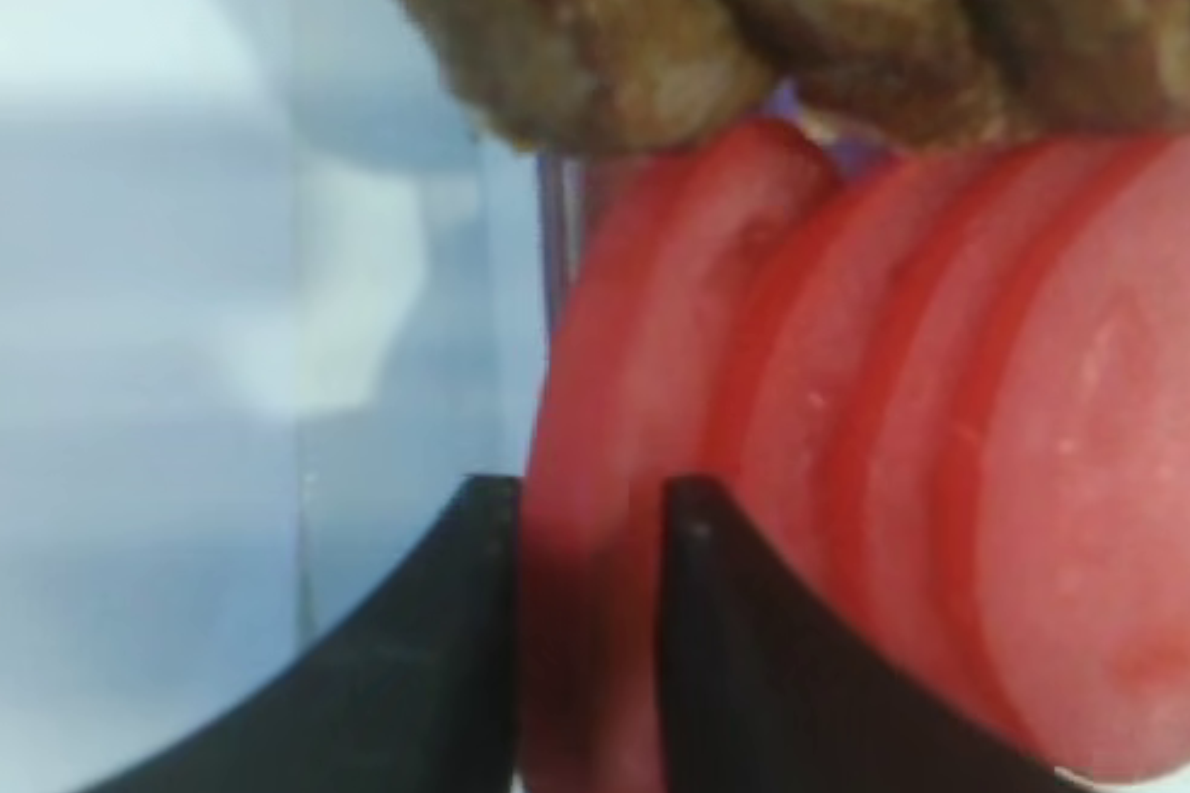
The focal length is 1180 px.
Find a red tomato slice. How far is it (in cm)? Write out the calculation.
Position in the image: (1152, 458)
Opposite edges: (1150, 155), (1150, 774)
Apparent size = 774 − 155 = 619 px
Real size ≈ 7.5 cm
Depth = focal length × real size / apparent size = 1180 × 7.5 / 619 = 14.3 cm
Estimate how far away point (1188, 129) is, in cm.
11.6
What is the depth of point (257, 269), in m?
0.16
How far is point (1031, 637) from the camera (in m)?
0.13
